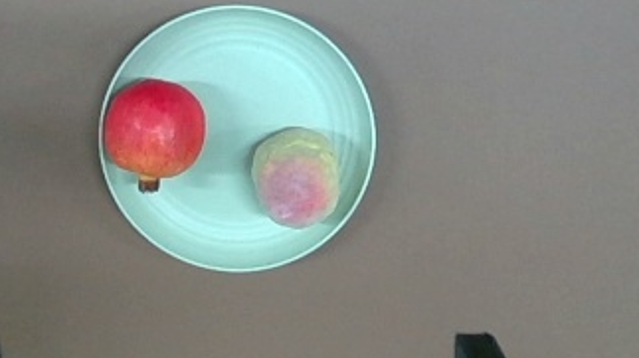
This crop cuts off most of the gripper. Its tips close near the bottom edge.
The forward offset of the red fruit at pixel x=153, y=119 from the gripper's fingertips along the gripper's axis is 41 centimetres.
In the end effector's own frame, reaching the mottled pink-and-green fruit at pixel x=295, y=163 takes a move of 3 centimetres right, 6 centimetres down and 42 centimetres forward.
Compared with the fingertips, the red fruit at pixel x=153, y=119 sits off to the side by 8 centimetres left.
